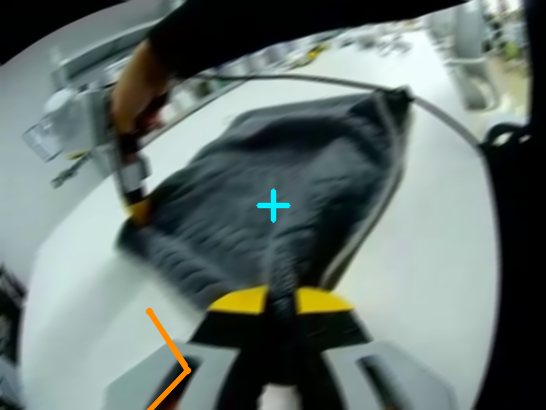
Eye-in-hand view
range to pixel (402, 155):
196 mm
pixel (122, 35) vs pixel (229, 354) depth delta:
1395 mm
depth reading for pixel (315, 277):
126 mm
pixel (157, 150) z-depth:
747 mm
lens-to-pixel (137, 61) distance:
188 mm
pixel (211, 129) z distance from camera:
612 mm
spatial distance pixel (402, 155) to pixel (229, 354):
213 mm
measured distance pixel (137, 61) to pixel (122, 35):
2345 mm
